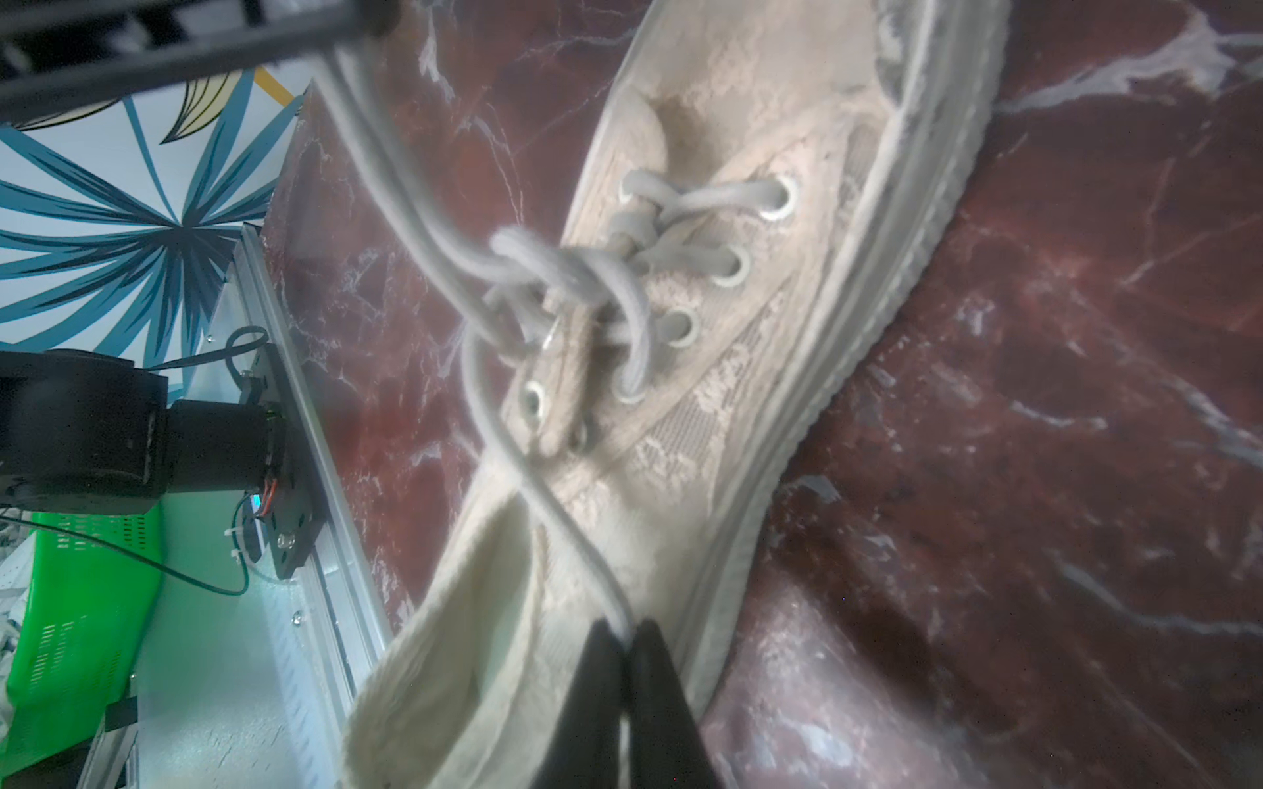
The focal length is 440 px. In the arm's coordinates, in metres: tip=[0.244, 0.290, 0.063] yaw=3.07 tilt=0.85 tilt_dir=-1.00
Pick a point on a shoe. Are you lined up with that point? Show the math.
Shoe: at (787, 141)
Where the gripper would land if it went straight down: (721, 588)
Offset right in the image ≈ 0.039 m
Offset up in the image ≈ 0.099 m
Image right, in the arm's axes = (cos(yaw), sin(yaw)) = (cos(3.07), sin(3.07)) = (-0.997, 0.072)
Image up, in the arm's axes = (-sin(yaw), cos(yaw)) = (-0.072, -0.997)
Move = offset right * image right + offset up * image up = 0.039 * (-0.997, 0.072) + 0.099 * (-0.072, -0.997) = (-0.046, -0.096) m
Goal = tip + move = (0.244, 0.290) + (-0.046, -0.096) = (0.198, 0.194) m
Distance to move = sqrt((-0.046)^2 + (-0.096)^2) = 0.106 m
Lined up (within 0.02 m)? 0.106 >= 0.02, so no
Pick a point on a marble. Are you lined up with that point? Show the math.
Marble: at (1002, 622)
Where the gripper would land if it went straight down: (721, 588)
Offset right in the image ≈ 0.069 m
Offset up in the image ≈ 0.002 m
Image right, in the arm's axes = (cos(yaw), sin(yaw)) = (cos(3.07), sin(3.07)) = (-0.997, 0.072)
Image up, in the arm's axes = (-sin(yaw), cos(yaw)) = (-0.072, -0.997)
Move = offset right * image right + offset up * image up = 0.069 * (-0.997, 0.072) + 0.002 * (-0.072, -0.997) = (-0.069, 0.003) m
Goal = tip + move = (0.244, 0.290) + (-0.069, 0.003) = (0.175, 0.293) m
Distance to move = sqrt((-0.069)^2 + 0.003^2) = 0.069 m
Lined up (within 0.02 m)? 0.069 >= 0.02, so no
